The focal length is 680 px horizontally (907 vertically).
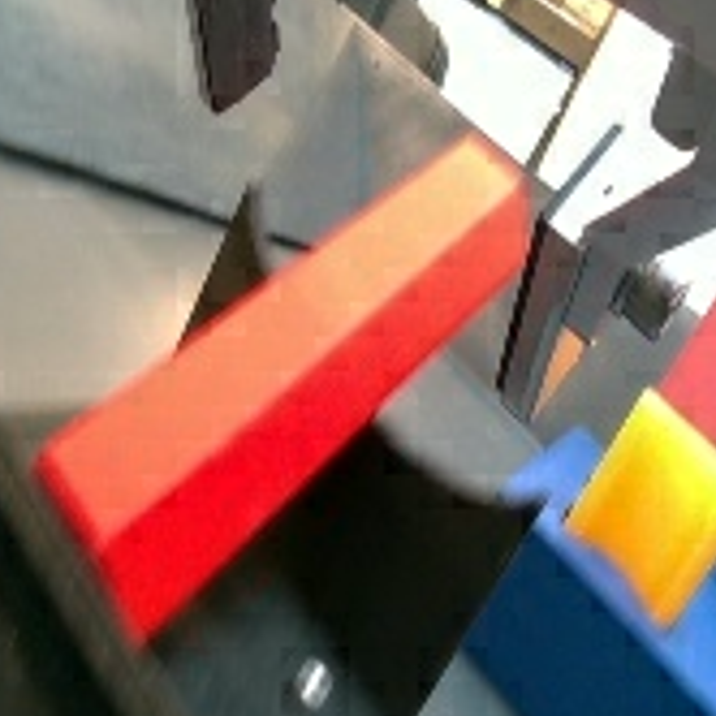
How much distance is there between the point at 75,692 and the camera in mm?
149

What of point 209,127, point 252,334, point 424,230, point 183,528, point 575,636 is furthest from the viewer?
point 209,127

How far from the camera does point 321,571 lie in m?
0.207

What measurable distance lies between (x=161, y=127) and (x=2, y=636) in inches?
12.22

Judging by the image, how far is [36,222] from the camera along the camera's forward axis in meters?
0.293

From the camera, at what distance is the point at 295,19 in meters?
0.581

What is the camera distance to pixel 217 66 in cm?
15.5

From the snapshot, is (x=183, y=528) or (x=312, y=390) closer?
(x=183, y=528)

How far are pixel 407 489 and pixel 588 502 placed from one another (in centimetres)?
11.3

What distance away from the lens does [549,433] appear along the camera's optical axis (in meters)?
0.590

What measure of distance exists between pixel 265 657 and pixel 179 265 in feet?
0.717

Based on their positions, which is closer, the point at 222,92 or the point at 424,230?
the point at 222,92

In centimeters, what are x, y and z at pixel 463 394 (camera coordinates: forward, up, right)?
(55.2, -2.2, 8.6)

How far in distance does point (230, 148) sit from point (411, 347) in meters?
0.326

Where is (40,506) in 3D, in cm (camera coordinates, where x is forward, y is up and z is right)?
(12.4, -2.1, -5.9)

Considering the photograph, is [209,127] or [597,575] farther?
[209,127]

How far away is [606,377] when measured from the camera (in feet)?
1.913

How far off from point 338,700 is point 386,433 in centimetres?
5.8

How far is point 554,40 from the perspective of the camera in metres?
3.405

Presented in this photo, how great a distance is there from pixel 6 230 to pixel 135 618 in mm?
187

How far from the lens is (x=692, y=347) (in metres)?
0.386

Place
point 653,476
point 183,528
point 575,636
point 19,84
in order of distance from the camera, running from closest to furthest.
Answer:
point 183,528
point 575,636
point 653,476
point 19,84

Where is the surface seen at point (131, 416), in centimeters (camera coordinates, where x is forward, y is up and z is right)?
(14.2, -0.9, -4.8)
